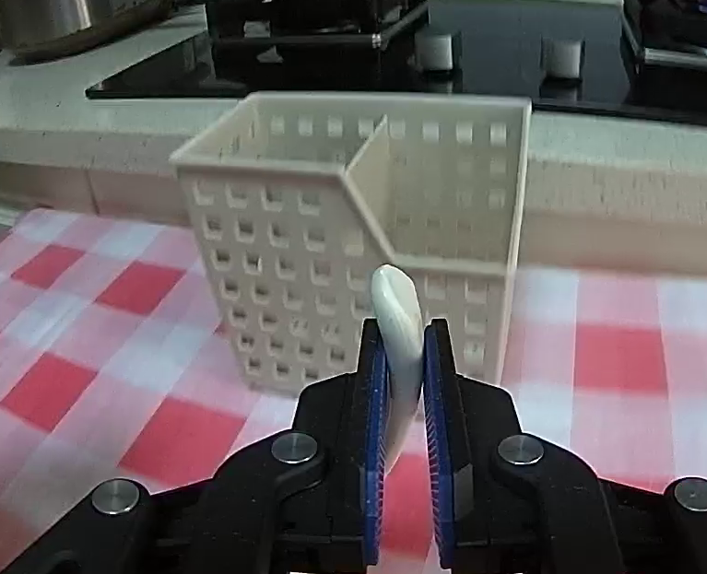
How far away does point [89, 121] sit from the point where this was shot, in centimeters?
44.9
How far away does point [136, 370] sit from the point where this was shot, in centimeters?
34.2
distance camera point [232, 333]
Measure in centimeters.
29.6
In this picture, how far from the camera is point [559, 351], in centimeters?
32.1
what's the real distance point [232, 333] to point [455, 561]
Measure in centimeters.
24.1
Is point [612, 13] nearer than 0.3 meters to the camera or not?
nope
